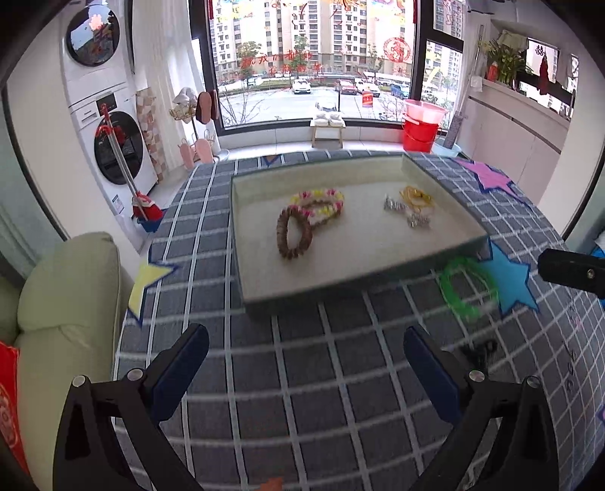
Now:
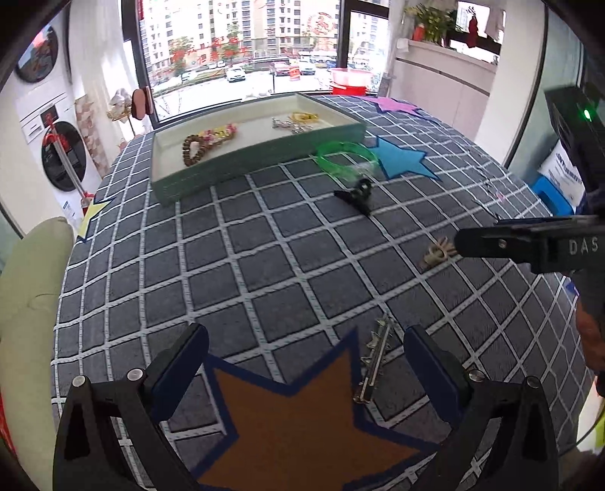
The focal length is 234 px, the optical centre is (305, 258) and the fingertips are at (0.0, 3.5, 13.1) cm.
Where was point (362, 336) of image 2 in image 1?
out of view
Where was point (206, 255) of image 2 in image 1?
[321, 419]
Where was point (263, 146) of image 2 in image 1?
[391, 270]
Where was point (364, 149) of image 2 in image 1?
[482, 266]
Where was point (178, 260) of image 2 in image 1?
[285, 419]
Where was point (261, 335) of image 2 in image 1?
out of view
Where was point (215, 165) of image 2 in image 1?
[330, 288]
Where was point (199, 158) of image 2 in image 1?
[301, 252]
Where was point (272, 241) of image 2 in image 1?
[395, 411]
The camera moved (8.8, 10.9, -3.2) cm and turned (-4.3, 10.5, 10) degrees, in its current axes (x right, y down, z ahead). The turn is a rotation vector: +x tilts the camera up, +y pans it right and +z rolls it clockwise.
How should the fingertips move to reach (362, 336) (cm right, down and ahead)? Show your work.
Match in image 1: out of view, so can't triangulate
Estimated depth ≈ 14.6 cm
Right of the camera ≈ 3.8 cm
Down from the camera ≈ 5.2 cm
Offset = (right, down, depth) - fingertips = (3.8, 5.2, 14.6) - (0.0, 3.5, 13.1) = (3.8, 1.7, 1.5) cm
Between the fingers? no
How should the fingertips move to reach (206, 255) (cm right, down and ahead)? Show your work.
Match in image 1: (321, 419)
Lens distortion: too large to triangulate
Estimated depth ≈ 18.4 cm
Right of the camera ≈ -8.3 cm
Down from the camera ≈ -0.2 cm
Offset = (right, down, depth) - fingertips = (-8.3, -0.2, 18.4) - (0.0, 3.5, 13.1) = (-8.3, -3.7, 5.3) cm
Between the fingers? no
